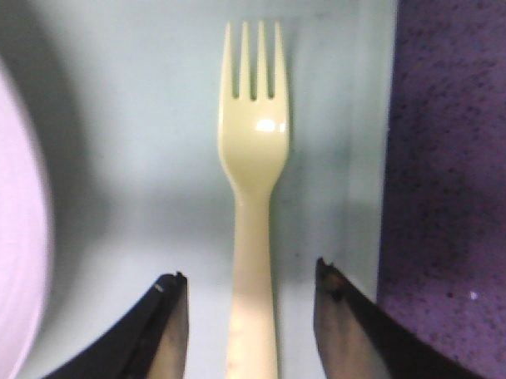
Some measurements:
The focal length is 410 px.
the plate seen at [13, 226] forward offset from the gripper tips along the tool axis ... 4.5 centimeters
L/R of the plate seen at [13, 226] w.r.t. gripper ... Left
